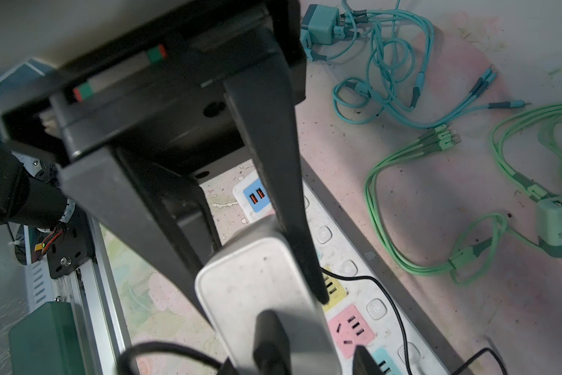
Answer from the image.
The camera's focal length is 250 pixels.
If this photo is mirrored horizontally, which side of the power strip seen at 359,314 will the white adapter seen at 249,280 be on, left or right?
Right

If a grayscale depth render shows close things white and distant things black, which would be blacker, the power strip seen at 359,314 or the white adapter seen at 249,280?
The power strip

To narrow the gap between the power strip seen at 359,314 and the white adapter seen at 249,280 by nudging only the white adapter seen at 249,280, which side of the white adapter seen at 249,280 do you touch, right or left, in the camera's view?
Left

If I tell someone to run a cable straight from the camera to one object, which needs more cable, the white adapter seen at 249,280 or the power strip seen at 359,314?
The power strip

